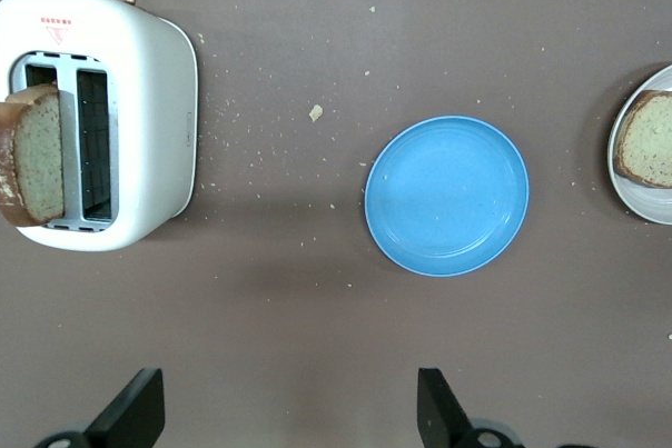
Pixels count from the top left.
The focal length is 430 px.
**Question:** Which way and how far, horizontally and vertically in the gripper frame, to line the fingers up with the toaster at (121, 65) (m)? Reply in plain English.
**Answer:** To center the toaster at (121, 65) on the tool axis, the gripper moves 0.151 m left and 0.167 m up.

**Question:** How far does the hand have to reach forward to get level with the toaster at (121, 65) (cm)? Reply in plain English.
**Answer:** Depth-wise, along the approach, the toaster at (121, 65) lies in front of the fingers by 19.9 cm.

